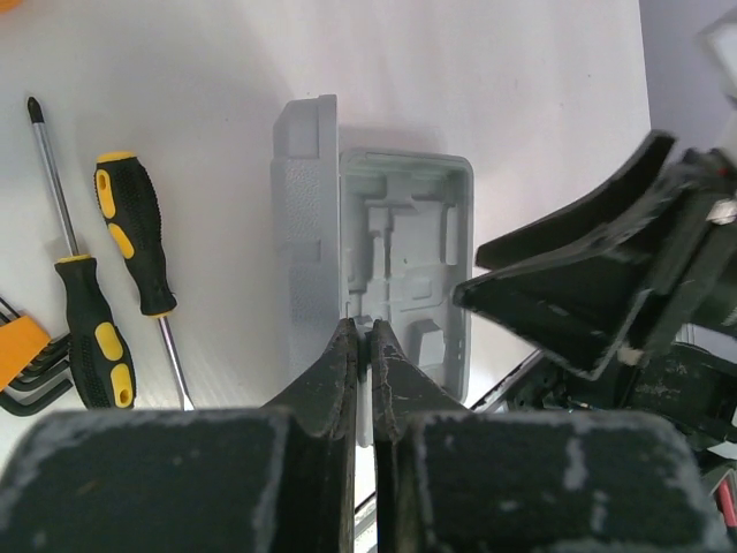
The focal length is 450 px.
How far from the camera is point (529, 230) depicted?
0.890 feet

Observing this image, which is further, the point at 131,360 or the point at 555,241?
the point at 555,241

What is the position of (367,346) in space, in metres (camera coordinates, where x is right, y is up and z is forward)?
(-0.001, -0.019, 0.124)

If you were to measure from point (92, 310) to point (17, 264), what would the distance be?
39 mm

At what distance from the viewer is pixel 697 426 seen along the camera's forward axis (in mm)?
355

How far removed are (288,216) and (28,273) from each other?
0.146 meters

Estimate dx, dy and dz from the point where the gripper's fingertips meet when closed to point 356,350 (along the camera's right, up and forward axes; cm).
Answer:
(-0.2, -0.1, -3.1)

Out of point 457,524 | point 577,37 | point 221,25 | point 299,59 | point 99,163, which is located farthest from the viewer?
point 577,37

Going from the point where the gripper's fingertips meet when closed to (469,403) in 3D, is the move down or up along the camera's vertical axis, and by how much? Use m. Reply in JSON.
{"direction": "down", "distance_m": 0.096}

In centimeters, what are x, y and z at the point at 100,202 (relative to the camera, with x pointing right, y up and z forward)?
(-12.9, 3.6, 21.2)

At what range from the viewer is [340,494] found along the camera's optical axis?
0.059 m

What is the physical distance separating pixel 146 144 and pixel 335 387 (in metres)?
0.204

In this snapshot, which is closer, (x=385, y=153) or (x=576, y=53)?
(x=385, y=153)

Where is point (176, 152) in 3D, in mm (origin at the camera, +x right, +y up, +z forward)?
(-106, 68, 243)

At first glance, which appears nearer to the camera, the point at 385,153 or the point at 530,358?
the point at 385,153

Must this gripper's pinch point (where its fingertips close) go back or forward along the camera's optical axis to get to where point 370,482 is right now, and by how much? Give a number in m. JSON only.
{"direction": "back", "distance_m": 0.096}

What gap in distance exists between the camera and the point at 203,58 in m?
0.245

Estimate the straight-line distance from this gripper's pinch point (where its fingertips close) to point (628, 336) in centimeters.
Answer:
14.3

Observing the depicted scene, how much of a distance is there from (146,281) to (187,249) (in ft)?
0.106

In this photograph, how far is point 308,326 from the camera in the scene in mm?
161

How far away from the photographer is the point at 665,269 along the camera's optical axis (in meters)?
0.181

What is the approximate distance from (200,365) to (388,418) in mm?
220

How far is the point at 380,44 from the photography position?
0.310m

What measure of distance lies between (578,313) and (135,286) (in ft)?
0.749

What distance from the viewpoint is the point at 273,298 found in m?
0.285

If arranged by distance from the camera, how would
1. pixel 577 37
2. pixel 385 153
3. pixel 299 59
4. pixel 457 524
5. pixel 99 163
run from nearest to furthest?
1. pixel 457 524
2. pixel 99 163
3. pixel 299 59
4. pixel 385 153
5. pixel 577 37

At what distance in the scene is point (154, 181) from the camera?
238mm
